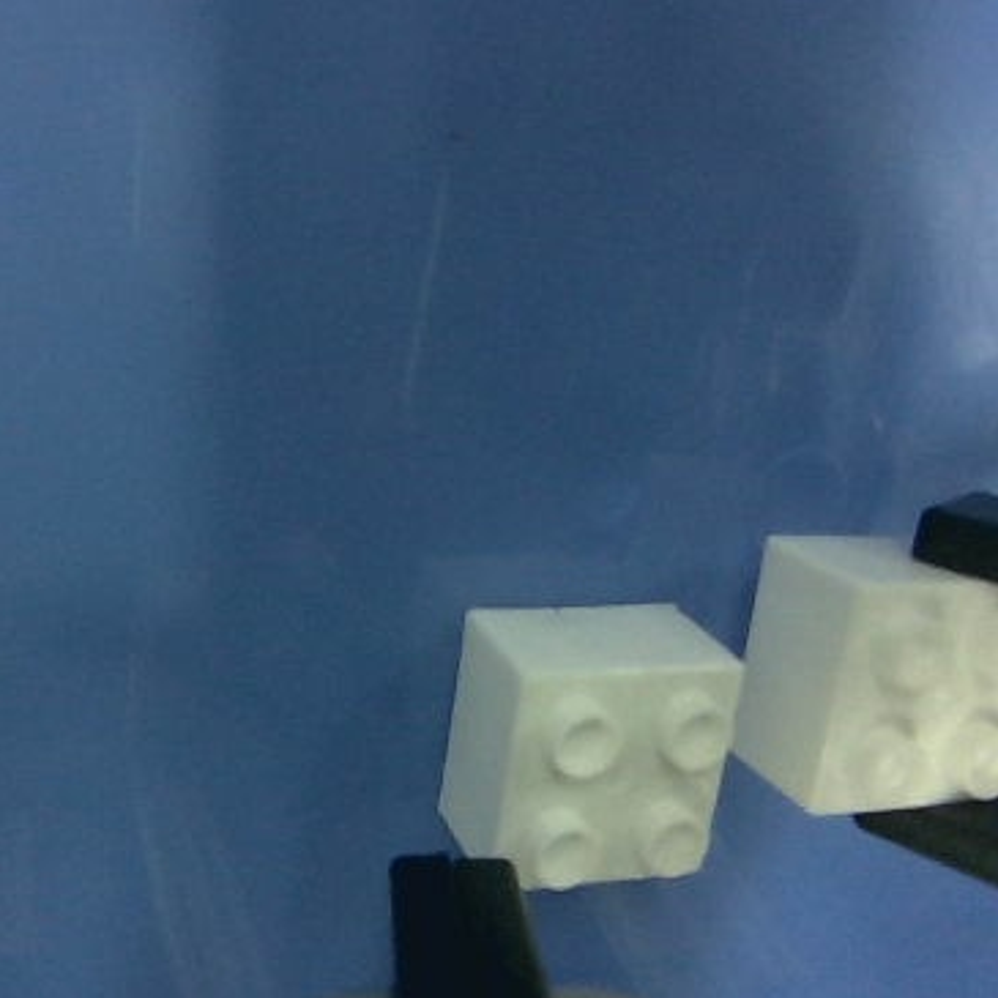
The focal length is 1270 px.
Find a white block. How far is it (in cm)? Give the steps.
Pixel: (591, 736)
Endpoints: (569, 885), (609, 609)
Apparent size = √((609 - 569)² + (885 - 609)²) = 279 px
Real size ≈ 3.7 cm
Depth = focal length × real size / apparent size = 1270 × 3.7 / 279 = 16.8 cm
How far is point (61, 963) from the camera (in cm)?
17.4
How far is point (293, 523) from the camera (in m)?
0.162
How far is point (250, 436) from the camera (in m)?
0.157
